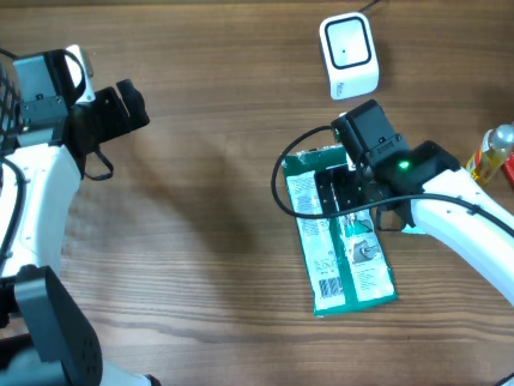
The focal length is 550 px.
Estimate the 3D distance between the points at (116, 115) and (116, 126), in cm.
1.5
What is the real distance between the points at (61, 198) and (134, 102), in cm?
26.0
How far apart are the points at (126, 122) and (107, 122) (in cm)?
2.5
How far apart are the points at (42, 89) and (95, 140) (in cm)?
10.6
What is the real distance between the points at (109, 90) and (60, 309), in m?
0.393
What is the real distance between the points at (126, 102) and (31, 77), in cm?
16.4
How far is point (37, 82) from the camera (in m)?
0.615
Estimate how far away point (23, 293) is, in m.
0.426
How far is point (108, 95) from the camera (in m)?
0.743
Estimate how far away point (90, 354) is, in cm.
48.2
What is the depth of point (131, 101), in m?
0.766
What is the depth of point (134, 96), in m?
0.764
